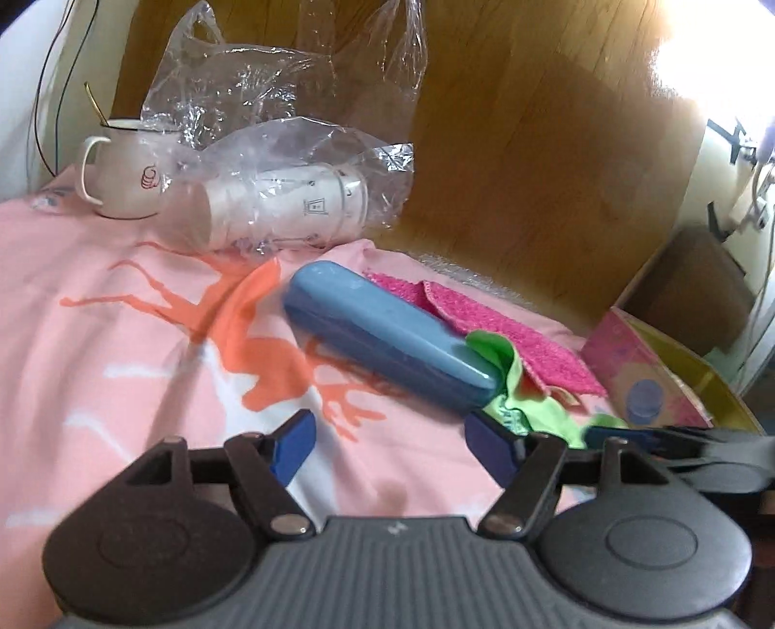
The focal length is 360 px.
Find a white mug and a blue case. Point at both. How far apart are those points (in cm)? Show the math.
White mug: at (133, 164), depth ≈ 22.1 cm
Blue case: at (399, 341), depth ≈ 21.2 cm
Difference across the image ≈ 26.1 cm
Depth difference = 22.1 - 21.2 = 0.9 cm
Straight-line distance = √(difference across the image² + depth difference²) = √(26.1² + 0.9²) = 26.1 cm
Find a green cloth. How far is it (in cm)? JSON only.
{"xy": [520, 411], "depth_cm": 21.4}
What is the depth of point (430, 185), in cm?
36.1
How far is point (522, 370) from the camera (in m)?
0.238
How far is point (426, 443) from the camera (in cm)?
19.0
